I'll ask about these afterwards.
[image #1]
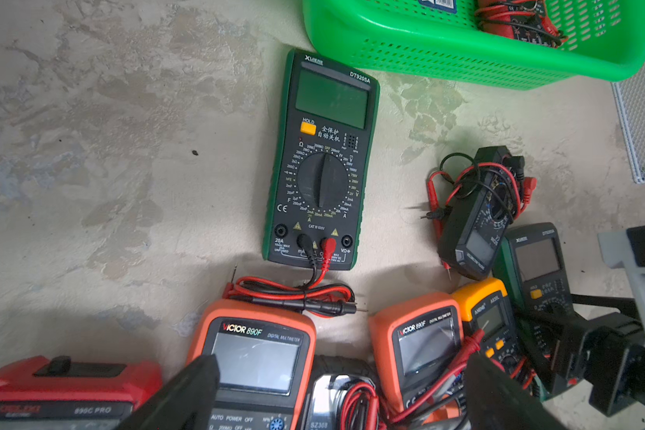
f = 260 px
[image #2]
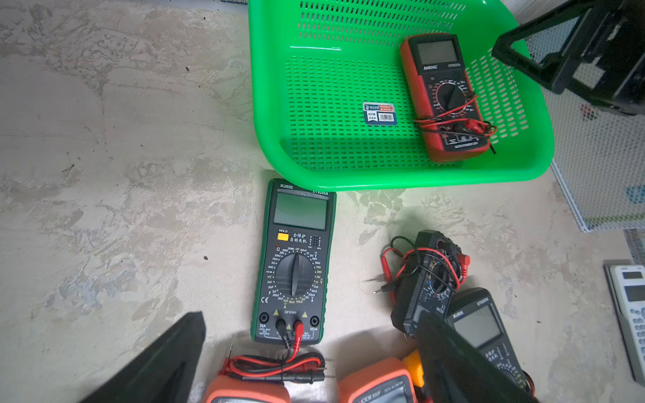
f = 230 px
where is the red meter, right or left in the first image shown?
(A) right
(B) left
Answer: (B) left
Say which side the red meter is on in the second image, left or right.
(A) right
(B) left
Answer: (A) right
